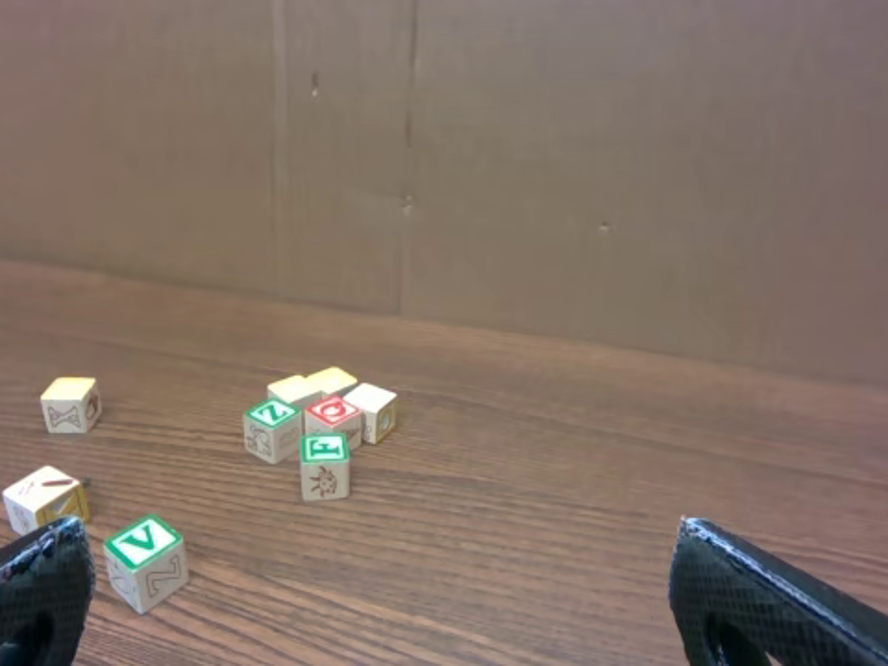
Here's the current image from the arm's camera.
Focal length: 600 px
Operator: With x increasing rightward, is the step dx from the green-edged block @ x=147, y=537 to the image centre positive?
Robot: yes
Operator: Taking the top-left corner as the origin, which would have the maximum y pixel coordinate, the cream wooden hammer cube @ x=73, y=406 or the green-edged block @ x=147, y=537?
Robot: the green-edged block
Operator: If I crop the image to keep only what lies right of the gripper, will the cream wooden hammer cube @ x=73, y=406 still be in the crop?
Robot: no
